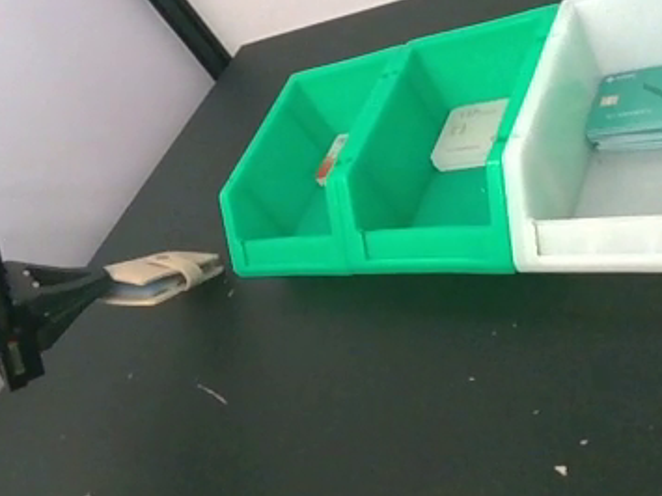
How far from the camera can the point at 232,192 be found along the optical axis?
577 mm

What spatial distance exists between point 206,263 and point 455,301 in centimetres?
24.8

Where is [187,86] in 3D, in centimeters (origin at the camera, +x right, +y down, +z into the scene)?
(-19.8, -22.1, 100.0)

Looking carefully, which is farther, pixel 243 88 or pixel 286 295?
pixel 243 88

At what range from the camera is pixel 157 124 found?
3.171 feet

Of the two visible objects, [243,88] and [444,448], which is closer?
[444,448]

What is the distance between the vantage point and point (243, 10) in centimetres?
95.1

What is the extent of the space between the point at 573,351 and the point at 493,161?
0.375 ft

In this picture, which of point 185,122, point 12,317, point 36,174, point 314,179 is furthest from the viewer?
point 185,122

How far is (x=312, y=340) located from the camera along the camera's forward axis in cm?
52.6

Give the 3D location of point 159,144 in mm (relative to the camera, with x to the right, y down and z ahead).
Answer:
(-230, -138, 969)

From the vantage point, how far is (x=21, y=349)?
1.674 ft

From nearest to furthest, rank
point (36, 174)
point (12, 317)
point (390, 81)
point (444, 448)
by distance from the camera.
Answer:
point (444, 448), point (12, 317), point (390, 81), point (36, 174)

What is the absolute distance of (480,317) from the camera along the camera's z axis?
1.500 ft

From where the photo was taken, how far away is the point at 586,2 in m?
0.473

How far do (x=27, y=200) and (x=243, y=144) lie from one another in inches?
10.60

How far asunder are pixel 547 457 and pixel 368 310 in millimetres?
177

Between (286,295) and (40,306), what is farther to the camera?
(286,295)

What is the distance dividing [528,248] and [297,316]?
0.198 m

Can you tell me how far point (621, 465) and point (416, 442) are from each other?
11.4 cm

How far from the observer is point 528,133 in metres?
0.426

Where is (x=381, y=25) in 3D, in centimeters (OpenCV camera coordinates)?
(5.3, -23.9, 79.8)

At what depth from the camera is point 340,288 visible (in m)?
0.548
